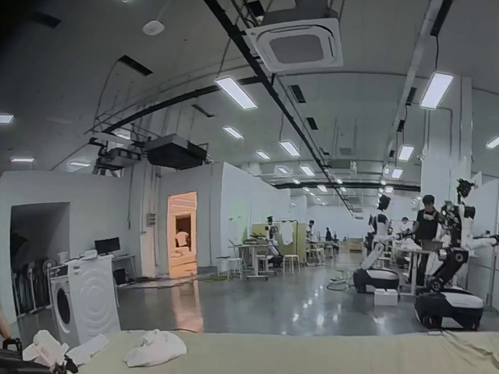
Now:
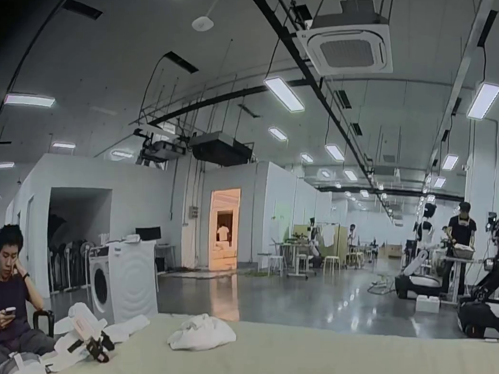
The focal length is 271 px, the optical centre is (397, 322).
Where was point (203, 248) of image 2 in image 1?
[162, 255]
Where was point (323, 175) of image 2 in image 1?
[281, 171]
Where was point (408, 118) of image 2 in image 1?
[362, 111]
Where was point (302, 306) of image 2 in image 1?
[264, 307]
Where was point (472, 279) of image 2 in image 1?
[429, 269]
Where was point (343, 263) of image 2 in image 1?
[303, 261]
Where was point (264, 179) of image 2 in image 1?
[219, 180]
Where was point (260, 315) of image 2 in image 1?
[224, 320]
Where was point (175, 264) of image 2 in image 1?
[136, 275]
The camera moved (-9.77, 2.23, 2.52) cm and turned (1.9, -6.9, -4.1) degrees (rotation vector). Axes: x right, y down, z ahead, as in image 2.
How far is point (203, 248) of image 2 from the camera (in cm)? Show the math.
Match in image 1: (162, 255)
Lens distortion: too large to triangulate
Depth by eye ≈ 597.1 cm
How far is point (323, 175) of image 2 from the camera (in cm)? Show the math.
Match in image 1: (281, 171)
Lens distortion: too large to triangulate
Depth by eye ≈ 681.4 cm
